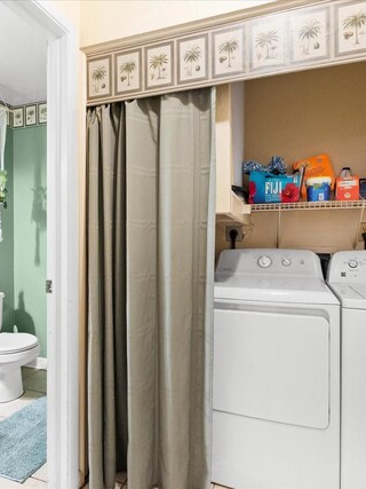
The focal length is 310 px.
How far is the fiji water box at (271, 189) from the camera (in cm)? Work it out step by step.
Opposite edges: (248, 186), (300, 186)
Physical size ≈ 33.0 cm
Apparent size = 300 - 248 = 52 px
Depth = focal length · physical size / apparent size = 310 · 33.0 / 52 = 196.7 cm
